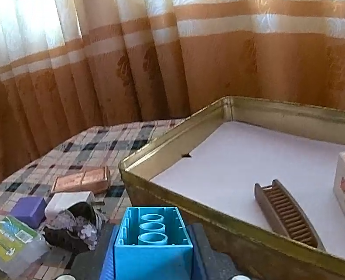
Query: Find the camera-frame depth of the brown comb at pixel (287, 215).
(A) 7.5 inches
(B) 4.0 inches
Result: (A) 7.5 inches
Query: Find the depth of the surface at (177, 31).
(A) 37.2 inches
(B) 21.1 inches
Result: (B) 21.1 inches
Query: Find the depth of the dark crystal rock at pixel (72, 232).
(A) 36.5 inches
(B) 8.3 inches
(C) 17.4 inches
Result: (B) 8.3 inches
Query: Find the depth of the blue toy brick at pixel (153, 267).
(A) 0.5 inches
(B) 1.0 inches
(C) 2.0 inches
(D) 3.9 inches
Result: (D) 3.9 inches
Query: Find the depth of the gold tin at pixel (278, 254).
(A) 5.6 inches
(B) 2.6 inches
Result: (A) 5.6 inches
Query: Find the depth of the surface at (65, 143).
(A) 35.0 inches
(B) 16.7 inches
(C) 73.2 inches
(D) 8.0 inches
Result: (B) 16.7 inches
